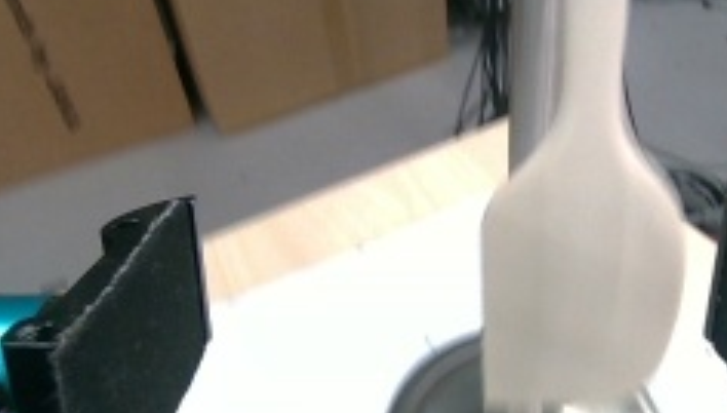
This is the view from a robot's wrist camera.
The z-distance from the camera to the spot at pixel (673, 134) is 65 inches.
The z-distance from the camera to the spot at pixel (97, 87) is 66 inches.
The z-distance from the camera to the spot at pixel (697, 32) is 80 inches.
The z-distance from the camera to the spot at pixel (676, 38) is 79 inches.
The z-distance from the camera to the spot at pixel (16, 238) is 62 inches.
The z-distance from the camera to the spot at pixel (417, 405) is 14 inches.
